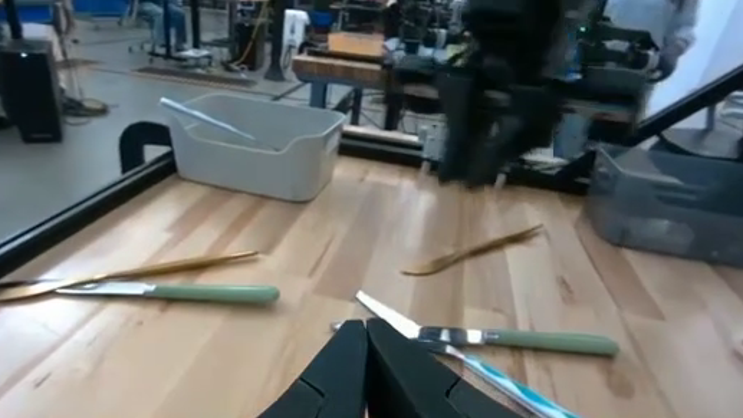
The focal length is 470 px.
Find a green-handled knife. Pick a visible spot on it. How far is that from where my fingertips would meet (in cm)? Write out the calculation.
Where the fingertips would meet: pixel (369, 343), depth ~ 11.0 cm
Green-handled knife: pixel (226, 293), depth ~ 36.6 cm
Ahead = object depth - fingertip depth = 36.6 - 11.0 = 25.6 cm
Right of the fingertips ~ -8.8 cm
Down from the fingertips ~ 0.6 cm
Straight-line distance = sqrt(ahead**2 + right**2 + down**2) = sqrt(25.6**2 + (-8.8)**2 + 0.6**2) = 27.1 cm
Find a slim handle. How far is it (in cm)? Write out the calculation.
Pixel: (174, 292)
Edge pixels: (147, 291), (279, 295)
Apparent size = sqrt((279 - 147)**2 + (295 - 291)**2) = 132 px
True size ~ 10.4 cm
Depth = focal length * true size / apparent size = 470 * 10.4 / 132 = 37.0 cm
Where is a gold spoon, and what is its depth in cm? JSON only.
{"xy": [22, 292], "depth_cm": 35.6}
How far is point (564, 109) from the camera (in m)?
0.32
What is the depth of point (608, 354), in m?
0.36
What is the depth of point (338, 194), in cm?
58.3
